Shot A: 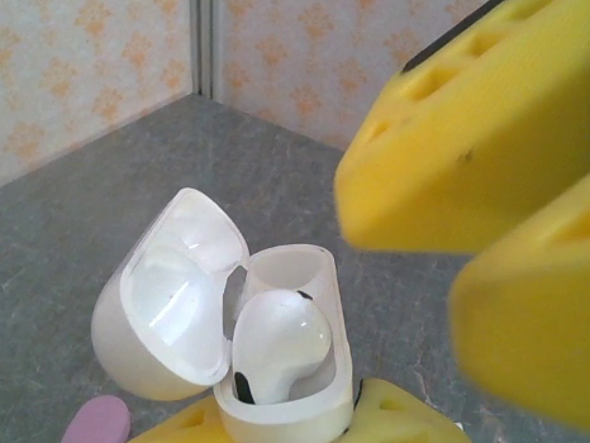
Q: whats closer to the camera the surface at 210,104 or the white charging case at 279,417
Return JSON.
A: {"value": "white charging case at 279,417"}
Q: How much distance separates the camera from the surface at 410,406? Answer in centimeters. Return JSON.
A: {"value_cm": 8.0}
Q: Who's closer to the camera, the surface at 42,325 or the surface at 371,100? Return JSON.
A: {"value": "surface at 42,325"}
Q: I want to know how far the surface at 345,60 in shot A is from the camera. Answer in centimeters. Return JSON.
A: {"value_cm": 75.2}
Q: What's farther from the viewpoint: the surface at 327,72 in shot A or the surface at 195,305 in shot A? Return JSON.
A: {"value": "surface at 327,72 in shot A"}
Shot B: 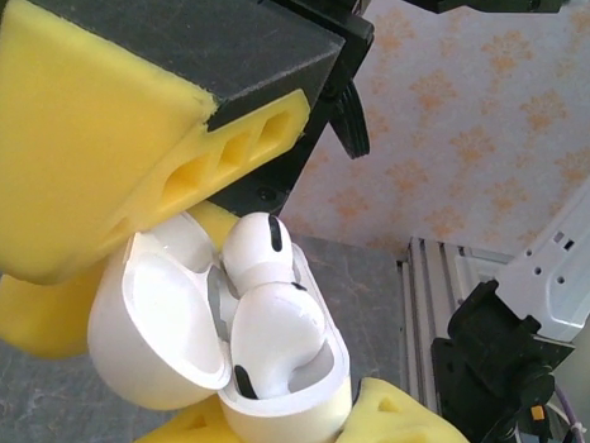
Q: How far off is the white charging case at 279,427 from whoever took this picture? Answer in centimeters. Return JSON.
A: {"value_cm": 6.9}
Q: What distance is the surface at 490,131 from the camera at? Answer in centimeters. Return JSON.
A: {"value_cm": 66.1}
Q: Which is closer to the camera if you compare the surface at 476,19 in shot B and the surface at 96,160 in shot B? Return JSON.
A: {"value": "surface at 96,160 in shot B"}
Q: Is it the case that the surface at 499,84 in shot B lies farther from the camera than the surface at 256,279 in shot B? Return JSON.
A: {"value": true}
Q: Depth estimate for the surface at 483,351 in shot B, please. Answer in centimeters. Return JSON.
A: {"value_cm": 40.9}
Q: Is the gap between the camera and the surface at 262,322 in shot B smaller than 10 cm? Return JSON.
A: {"value": true}
